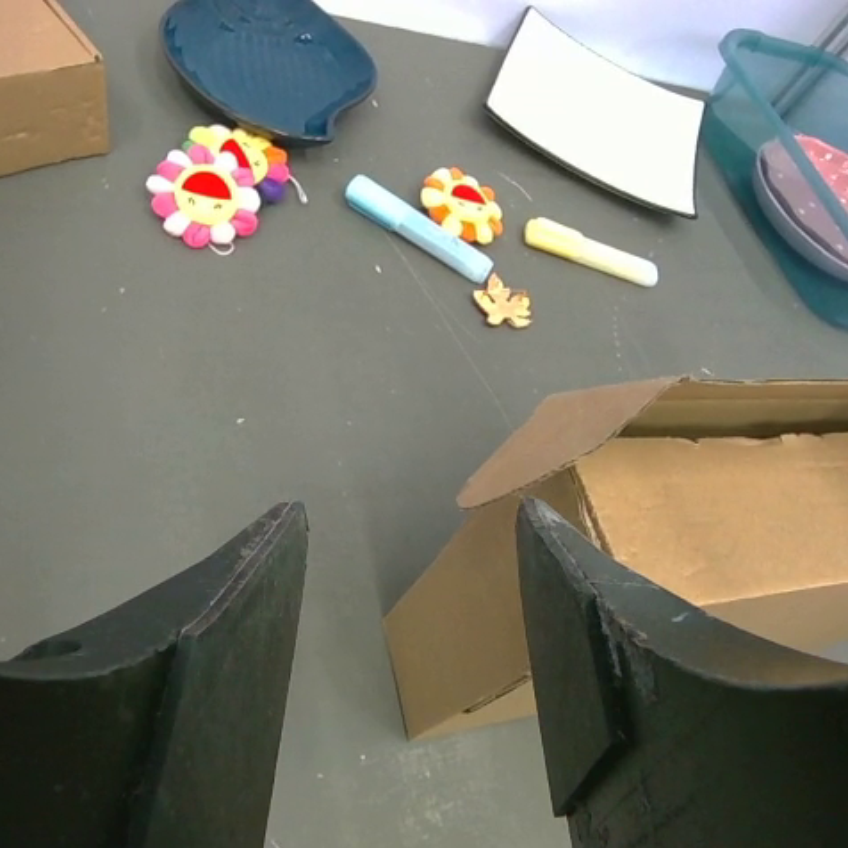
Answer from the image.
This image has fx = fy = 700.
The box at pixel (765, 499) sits 148 millimetres from the gripper's fingertips.
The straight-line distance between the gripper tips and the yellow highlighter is 443 millimetres.
